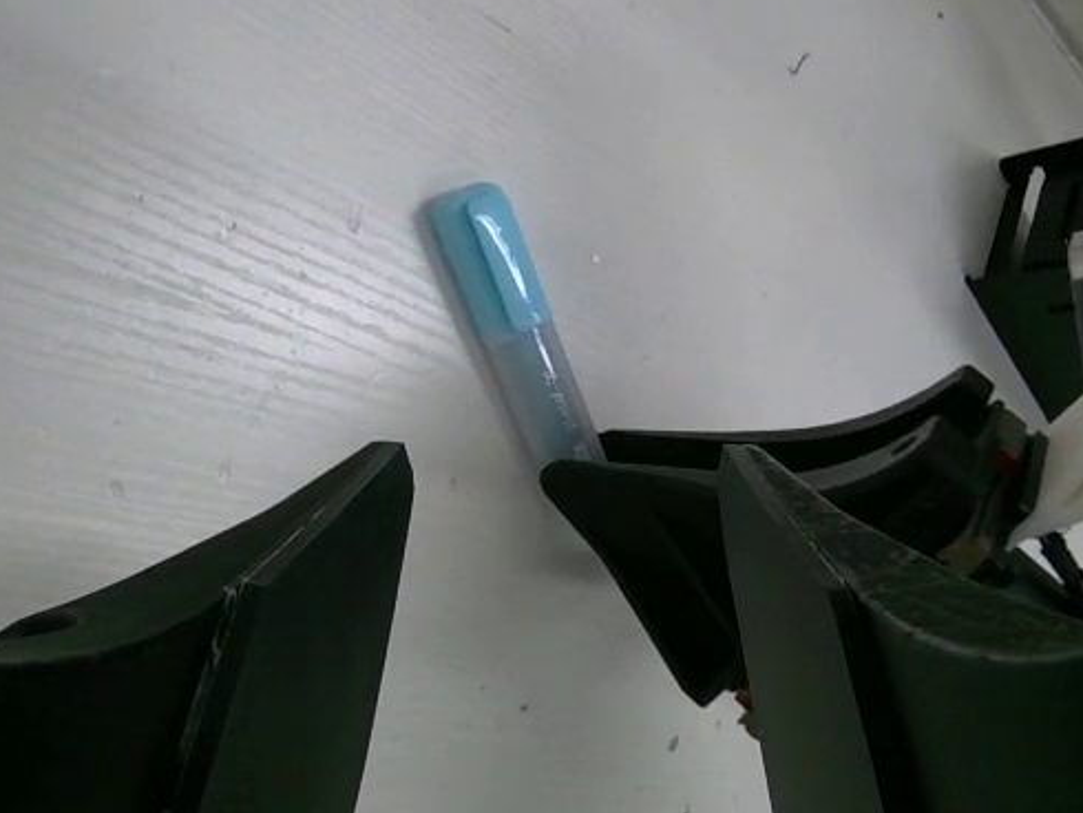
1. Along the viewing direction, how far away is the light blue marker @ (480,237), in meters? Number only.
0.25
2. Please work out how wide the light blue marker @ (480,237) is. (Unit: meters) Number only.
0.02
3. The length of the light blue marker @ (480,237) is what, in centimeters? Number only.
9
